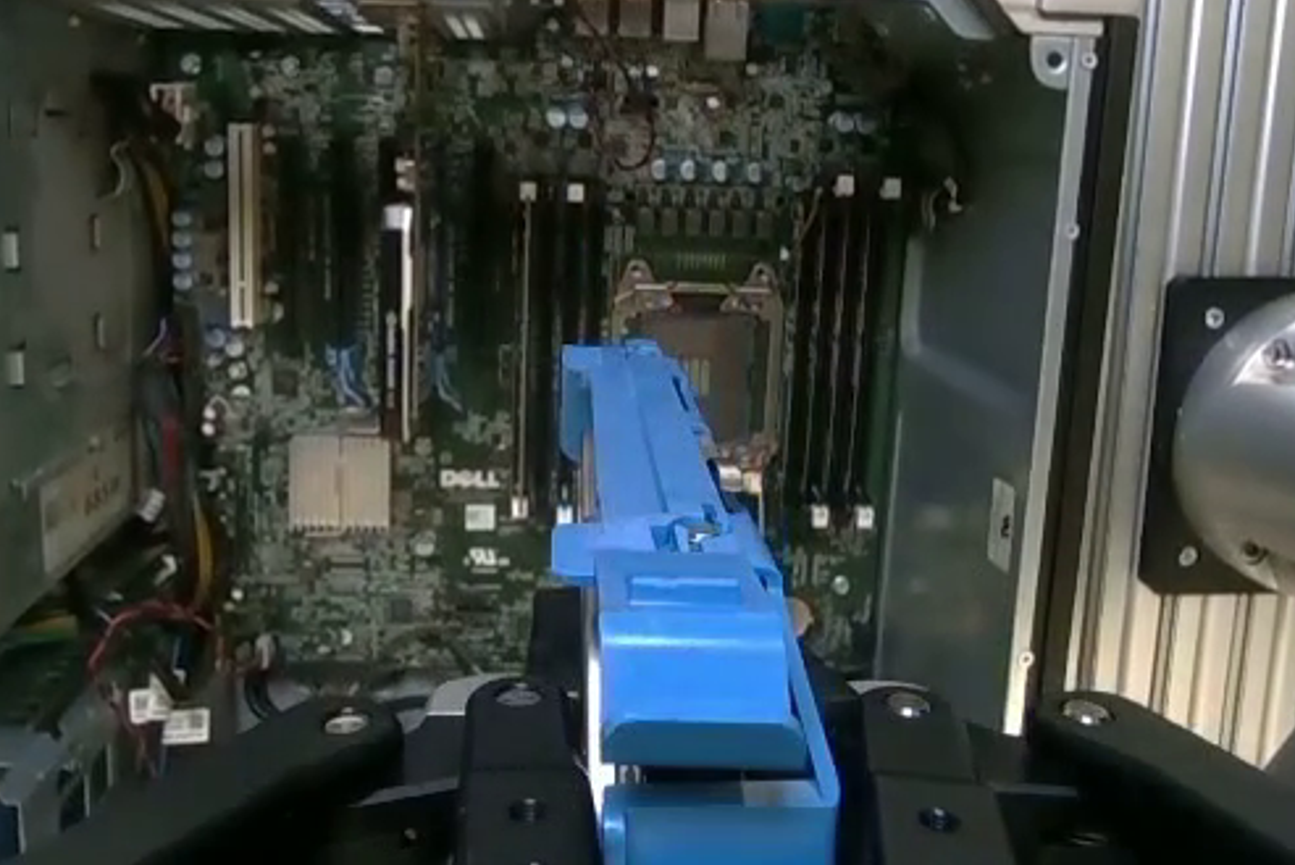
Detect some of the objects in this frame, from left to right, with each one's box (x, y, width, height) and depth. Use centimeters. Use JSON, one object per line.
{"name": "black plastic part", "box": [320, 134, 48, 216], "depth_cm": 45.3}
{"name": "black plastic part", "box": [376, 139, 47, 303], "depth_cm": 38.7}
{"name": "black plastic part", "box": [523, 181, 42, 345], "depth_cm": 46.1}

